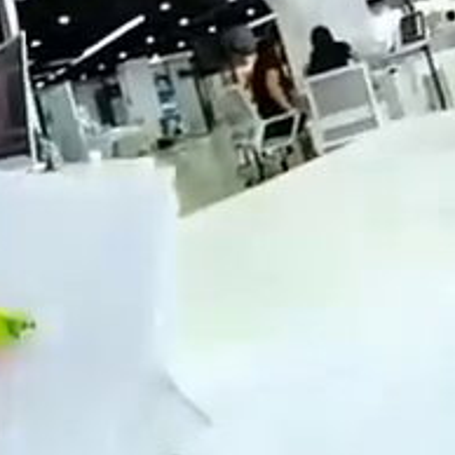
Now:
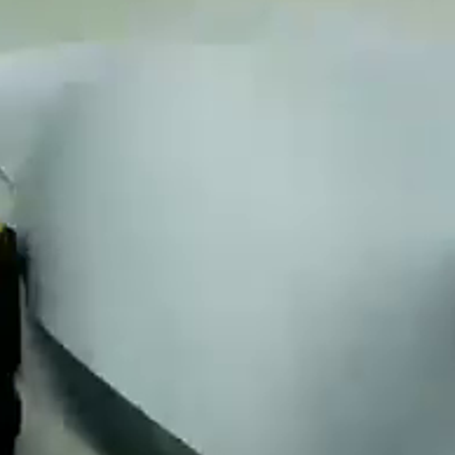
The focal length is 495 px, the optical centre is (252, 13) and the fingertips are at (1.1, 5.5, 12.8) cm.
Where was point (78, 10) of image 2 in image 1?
[255, 309]
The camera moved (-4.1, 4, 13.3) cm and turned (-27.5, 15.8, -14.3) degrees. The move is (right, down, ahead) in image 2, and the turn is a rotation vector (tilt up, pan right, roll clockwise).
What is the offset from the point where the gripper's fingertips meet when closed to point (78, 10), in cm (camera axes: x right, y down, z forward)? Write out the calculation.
Same point in image 1: (255, 309)
Lens distortion: too large to triangulate
Depth by eye ≈ 28.7 cm
Right of the camera ≈ -10.5 cm
Down from the camera ≈ -0.2 cm
Offset = (right, down, depth) − fingertips = (-10.5, -0.2, 28.7) − (1.1, 5.5, 12.8) = (-11.6, -5.7, 15.9) cm
Between the fingers? no
